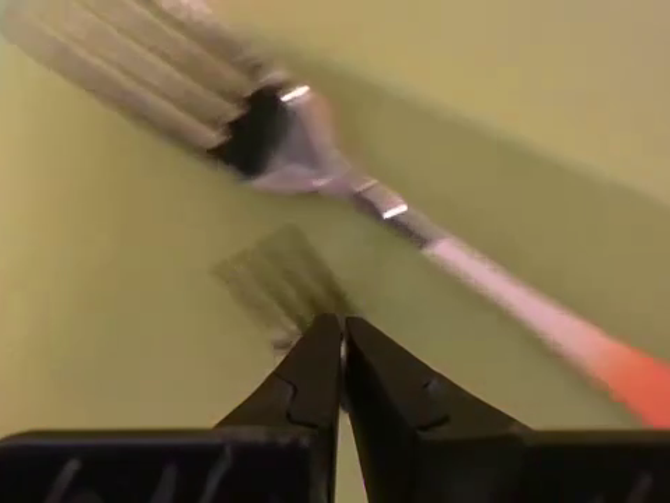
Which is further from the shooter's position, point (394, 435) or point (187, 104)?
point (187, 104)

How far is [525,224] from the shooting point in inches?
4.38

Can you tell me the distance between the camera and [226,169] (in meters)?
0.10

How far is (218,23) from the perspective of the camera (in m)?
0.09

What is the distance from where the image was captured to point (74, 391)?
106mm

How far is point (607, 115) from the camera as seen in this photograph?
108 millimetres

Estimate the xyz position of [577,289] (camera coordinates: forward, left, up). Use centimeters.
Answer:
(11.6, -6.0, -1.0)

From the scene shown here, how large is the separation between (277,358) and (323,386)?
0.144 feet

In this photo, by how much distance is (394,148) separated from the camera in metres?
0.10

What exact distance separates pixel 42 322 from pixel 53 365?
1.1 cm

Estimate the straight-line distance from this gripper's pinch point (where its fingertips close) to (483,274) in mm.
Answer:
37

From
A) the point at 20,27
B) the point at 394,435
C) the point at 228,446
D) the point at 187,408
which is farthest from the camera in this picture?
the point at 187,408

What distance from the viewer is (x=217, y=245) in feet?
0.34

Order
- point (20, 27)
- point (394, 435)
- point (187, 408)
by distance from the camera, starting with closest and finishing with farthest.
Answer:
point (394, 435) → point (20, 27) → point (187, 408)

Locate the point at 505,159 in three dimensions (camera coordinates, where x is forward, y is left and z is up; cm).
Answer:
(10.8, -3.9, 2.1)

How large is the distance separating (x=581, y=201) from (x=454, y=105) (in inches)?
1.53

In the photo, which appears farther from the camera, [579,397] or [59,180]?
[579,397]

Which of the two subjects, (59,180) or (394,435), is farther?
(59,180)

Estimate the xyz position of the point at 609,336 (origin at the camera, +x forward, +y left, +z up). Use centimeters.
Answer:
(11.9, -6.9, -2.1)

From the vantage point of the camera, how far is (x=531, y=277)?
0.375ft

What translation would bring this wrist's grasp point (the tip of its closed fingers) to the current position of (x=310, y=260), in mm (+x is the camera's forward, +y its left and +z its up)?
(-2, 7, 18)

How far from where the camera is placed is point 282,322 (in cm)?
11.0

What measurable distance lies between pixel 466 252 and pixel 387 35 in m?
0.05

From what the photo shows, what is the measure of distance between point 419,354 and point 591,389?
4.8 centimetres

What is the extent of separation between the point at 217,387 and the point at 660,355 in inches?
4.48

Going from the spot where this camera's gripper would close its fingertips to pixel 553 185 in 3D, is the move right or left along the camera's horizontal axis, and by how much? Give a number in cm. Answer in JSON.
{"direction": "right", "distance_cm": 5.0}

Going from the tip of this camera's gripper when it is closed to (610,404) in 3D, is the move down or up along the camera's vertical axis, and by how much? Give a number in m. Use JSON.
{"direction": "down", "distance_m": 0.021}
